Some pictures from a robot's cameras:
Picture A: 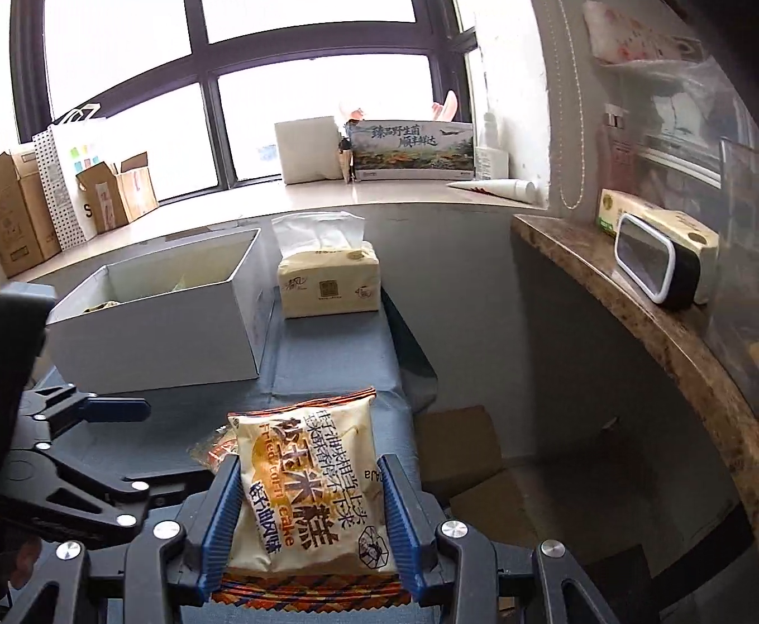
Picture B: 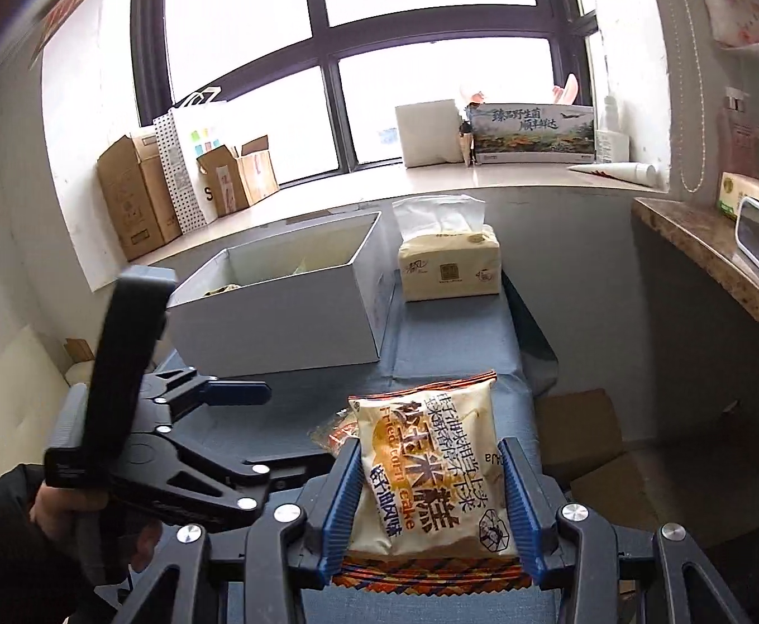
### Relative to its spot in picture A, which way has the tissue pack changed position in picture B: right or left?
right

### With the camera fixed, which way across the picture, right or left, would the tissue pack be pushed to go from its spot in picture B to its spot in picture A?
left

